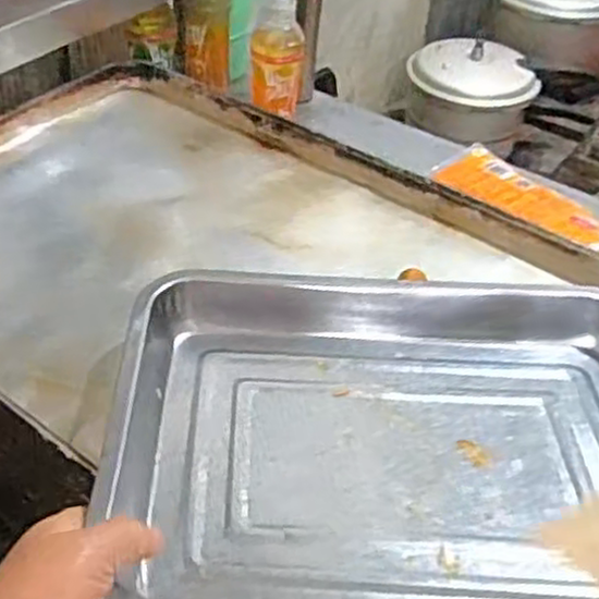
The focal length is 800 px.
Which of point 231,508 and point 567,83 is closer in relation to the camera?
point 231,508

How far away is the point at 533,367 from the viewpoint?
562 mm

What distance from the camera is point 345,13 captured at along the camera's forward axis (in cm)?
179.7

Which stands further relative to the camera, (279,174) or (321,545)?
(279,174)

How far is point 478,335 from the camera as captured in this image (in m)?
0.582

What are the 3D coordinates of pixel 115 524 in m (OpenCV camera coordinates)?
(-0.086, 0.104, 0.371)

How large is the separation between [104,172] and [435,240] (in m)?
0.311

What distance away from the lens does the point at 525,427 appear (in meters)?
0.523

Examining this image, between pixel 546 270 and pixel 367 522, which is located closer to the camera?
pixel 367 522

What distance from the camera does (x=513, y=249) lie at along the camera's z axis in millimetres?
680

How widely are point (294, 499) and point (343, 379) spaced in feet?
0.326

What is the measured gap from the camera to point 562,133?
2.107 metres

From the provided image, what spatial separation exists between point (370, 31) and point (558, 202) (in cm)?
107.7

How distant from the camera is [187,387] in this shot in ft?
1.724

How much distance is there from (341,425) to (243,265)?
7.48 inches

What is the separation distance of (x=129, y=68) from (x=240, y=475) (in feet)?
1.805

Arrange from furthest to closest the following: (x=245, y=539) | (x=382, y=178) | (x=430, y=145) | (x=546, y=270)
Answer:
1. (x=430, y=145)
2. (x=382, y=178)
3. (x=546, y=270)
4. (x=245, y=539)

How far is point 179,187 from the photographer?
0.731 m

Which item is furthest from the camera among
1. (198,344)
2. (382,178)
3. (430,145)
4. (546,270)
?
(430,145)

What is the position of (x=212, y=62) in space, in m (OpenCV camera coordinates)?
(-0.128, -0.348, 1.158)

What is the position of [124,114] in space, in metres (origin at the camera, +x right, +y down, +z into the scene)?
(-0.181, -0.191, 0.811)

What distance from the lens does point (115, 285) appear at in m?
0.636

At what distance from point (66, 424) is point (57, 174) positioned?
1.016ft
